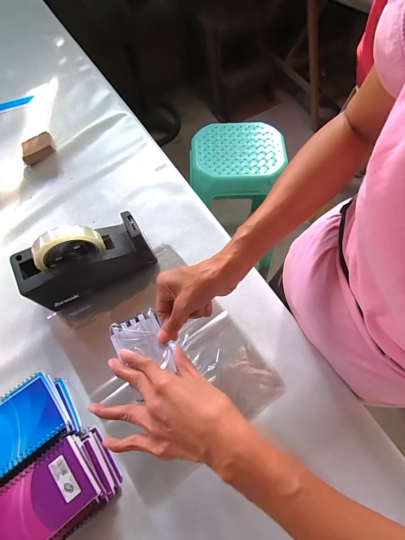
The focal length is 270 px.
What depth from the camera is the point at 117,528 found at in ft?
1.12

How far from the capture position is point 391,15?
20.8 centimetres

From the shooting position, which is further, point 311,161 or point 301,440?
point 301,440

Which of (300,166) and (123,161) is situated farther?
(123,161)

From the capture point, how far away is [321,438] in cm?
36.8

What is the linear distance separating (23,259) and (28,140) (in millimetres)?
376

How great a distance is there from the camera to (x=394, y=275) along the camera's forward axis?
7.99 inches

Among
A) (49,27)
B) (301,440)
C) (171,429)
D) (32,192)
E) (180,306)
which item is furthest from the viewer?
(49,27)

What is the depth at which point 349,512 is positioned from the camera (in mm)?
182

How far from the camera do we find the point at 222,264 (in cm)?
28.3

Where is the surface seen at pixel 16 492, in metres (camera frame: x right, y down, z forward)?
(-0.230, 0.276, 0.320)

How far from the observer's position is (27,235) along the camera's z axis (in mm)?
559

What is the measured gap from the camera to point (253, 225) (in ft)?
0.96

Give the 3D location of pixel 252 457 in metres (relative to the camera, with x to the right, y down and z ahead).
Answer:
(0.040, 0.149, 0.197)

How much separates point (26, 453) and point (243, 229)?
398 millimetres

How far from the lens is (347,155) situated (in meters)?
0.29

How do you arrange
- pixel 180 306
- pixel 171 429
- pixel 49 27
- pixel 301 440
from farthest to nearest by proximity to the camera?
pixel 49 27, pixel 301 440, pixel 180 306, pixel 171 429

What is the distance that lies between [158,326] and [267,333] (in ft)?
0.67

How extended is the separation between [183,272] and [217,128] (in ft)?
2.88

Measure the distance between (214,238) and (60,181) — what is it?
0.36 m

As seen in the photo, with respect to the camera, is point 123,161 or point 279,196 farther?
point 123,161

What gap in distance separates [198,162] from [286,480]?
0.93 meters

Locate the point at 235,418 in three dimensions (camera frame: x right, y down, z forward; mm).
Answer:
(29, 128, 217)
